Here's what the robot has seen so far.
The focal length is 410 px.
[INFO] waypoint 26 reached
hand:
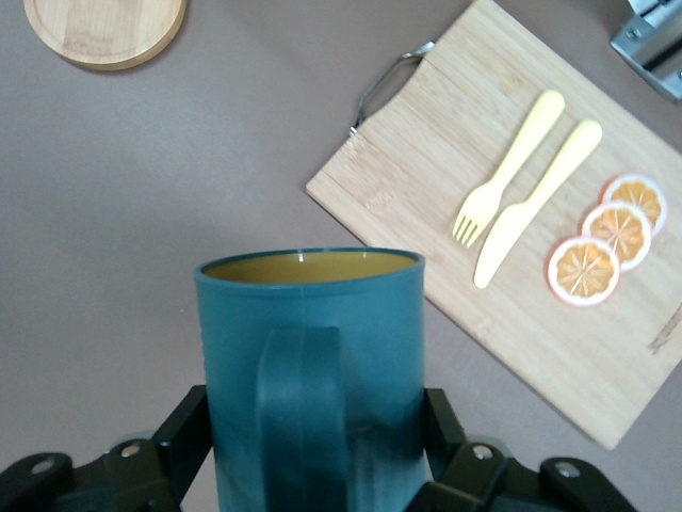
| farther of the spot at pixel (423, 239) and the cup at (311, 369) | the spot at pixel (423, 239) |
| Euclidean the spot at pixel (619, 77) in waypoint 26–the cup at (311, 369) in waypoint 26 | 16.7 in |
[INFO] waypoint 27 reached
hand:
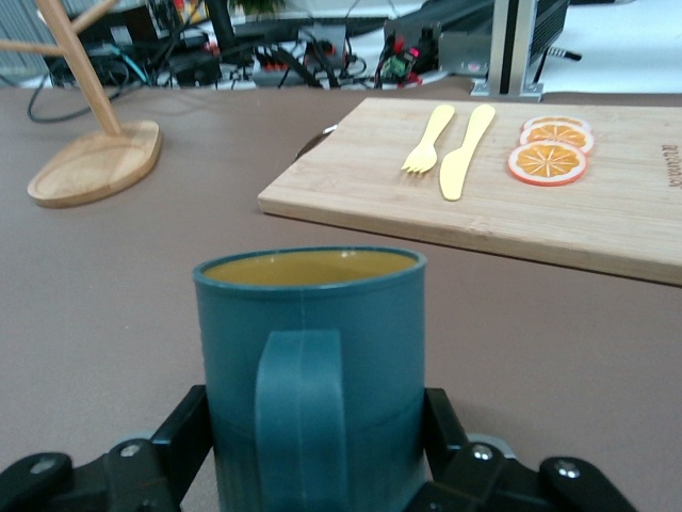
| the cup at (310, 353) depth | 3.9 in |
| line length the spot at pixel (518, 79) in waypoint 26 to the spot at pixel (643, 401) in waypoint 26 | 11.4 in |
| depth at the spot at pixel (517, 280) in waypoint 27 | 10.3 in |
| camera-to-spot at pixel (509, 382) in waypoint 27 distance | 8.2 in |
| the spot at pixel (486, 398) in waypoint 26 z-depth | 13.6 in |
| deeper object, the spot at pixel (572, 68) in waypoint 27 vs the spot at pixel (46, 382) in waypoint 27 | the spot at pixel (572, 68) in waypoint 27 |
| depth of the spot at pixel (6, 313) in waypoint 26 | 13.3 in |
